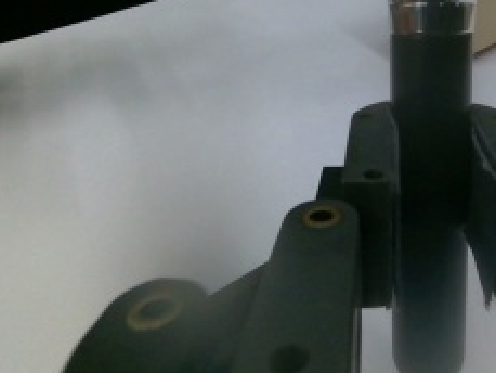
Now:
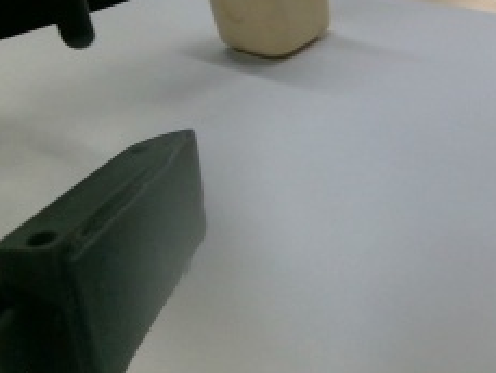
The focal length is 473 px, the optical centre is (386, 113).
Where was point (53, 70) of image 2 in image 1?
[226, 34]
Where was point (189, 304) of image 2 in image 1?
out of view
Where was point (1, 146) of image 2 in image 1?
[159, 125]
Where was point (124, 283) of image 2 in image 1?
on the gripper
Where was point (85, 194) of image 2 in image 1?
on the gripper
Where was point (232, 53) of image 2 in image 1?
hidden
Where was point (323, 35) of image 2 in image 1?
out of view
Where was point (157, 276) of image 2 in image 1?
on the gripper
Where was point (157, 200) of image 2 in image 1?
on the gripper
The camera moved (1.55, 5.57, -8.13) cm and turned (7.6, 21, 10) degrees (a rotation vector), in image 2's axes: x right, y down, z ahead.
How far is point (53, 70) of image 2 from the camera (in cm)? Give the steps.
Match in image 1: (226, 34)
Lens distortion: small
Corrected for the turn = (226, 34) rotated by (-7.6, -21, -10) degrees = (-12, 140)
Shift in y = 140 - 70 = 70 px
Pixels from centre = 140 - 113 = 27 px
Depth = (focal length * move down - pixels from centre * move ahead) / shift = (473 * 5.57 - 27 * (-8.13)) / 70 = (2634.61 - (-219.51)) / 70 = 2854.12 / 70 = 40.8 cm
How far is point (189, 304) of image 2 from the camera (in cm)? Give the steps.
Match in image 1: out of view, so can't triangulate
Estimated depth: about 19.5 cm
